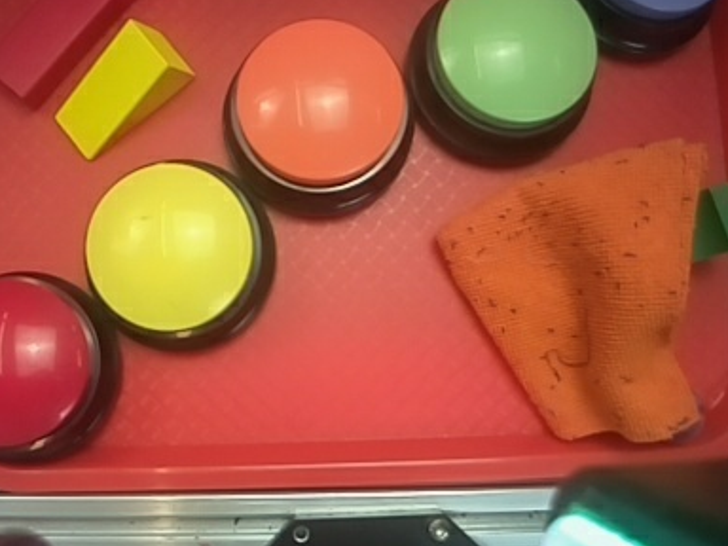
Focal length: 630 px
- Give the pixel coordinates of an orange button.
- <317, 103>
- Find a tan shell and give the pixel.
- I can't tell, because I don't see any tan shell.
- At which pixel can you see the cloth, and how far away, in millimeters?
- <584, 292>, 268 millimetres
